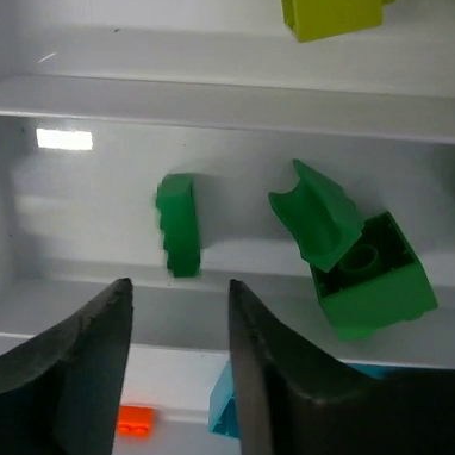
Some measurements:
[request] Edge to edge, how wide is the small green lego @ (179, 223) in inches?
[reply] 0.5 inches
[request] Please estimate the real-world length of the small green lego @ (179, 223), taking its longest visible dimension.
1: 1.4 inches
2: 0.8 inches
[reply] 1
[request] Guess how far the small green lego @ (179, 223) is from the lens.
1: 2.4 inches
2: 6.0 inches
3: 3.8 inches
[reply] 2
